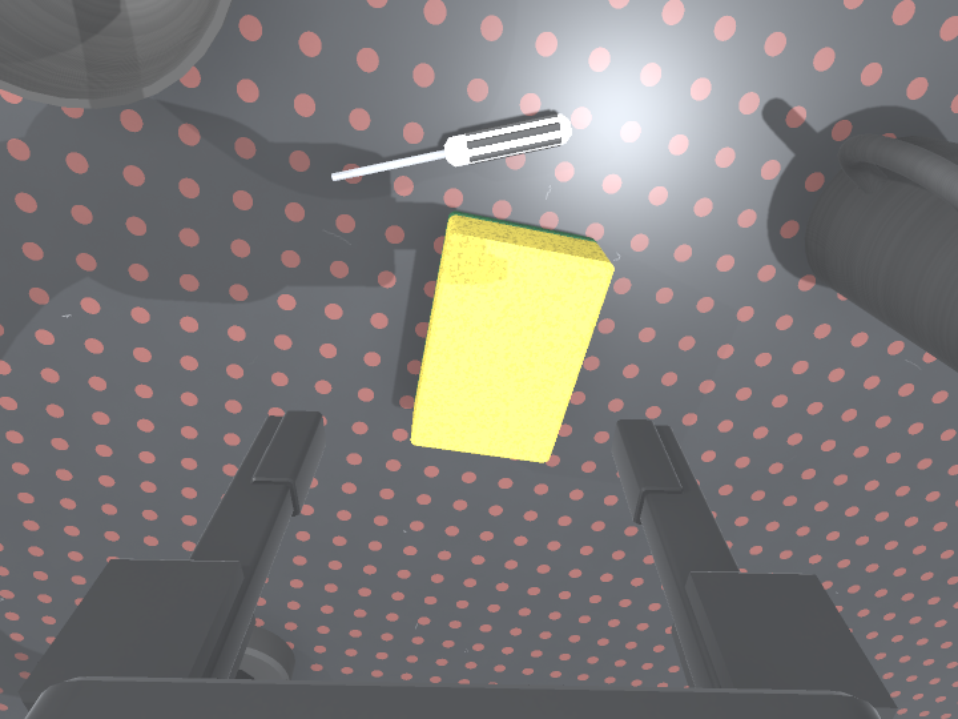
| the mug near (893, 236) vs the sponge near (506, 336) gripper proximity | the sponge |
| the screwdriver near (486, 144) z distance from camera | 0.244 metres |
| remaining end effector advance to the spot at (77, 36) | 0.124 metres |
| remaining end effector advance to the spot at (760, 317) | 0.152 metres |
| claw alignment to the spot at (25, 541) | left by 0.290 metres / down by 0.189 metres |
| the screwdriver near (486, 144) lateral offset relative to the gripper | right by 0.005 metres |
